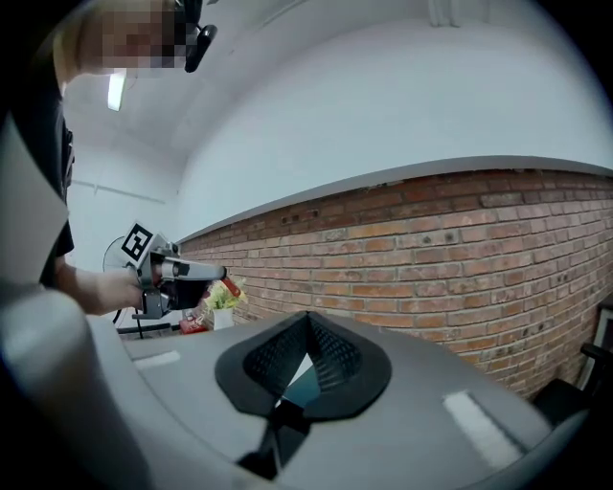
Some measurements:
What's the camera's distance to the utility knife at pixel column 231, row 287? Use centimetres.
23.4 centimetres

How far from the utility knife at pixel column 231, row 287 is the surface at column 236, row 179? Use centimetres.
87.5 centimetres

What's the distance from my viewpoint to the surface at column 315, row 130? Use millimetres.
569 millimetres

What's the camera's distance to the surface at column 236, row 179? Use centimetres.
86.0 centimetres

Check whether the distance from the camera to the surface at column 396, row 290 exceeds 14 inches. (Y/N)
Y

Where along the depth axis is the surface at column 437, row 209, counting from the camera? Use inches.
16.7 inches

